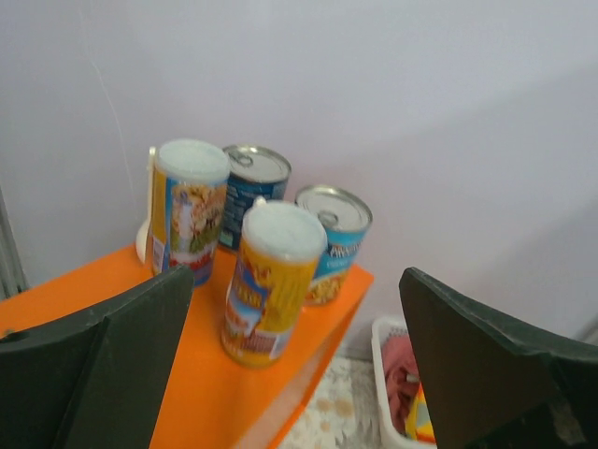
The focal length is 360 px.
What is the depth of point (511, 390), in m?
0.069
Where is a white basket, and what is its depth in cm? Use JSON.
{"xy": [387, 326], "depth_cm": 77.0}
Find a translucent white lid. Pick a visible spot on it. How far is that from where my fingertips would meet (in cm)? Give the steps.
Where the fingertips would meet: at (291, 275), depth ~ 14.9 cm
Translucent white lid: at (281, 229), depth ~ 27.4 cm
Ahead = object depth - fingertip depth = 27.4 - 14.9 = 12.5 cm
Right of the fingertips ~ -1.1 cm
Down from the fingertips ~ -1.9 cm
Total distance = sqrt(ahead**2 + right**2 + down**2) = sqrt(12.5**2 + (-1.1)**2 + (-1.9)**2) = 12.7 cm
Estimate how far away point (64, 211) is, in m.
0.615
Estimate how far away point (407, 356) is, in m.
0.748
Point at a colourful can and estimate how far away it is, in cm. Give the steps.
Location: (346, 217)
Edges: (331, 187), (341, 286)
Size in pixels = sqrt((341 - 331)**2 + (286 - 187)**2) = 100 px
Actual size ~ 11.2 cm
Depth = focal length * actual size / size in pixels = 360 * 11.2 / 100 = 40.3 cm
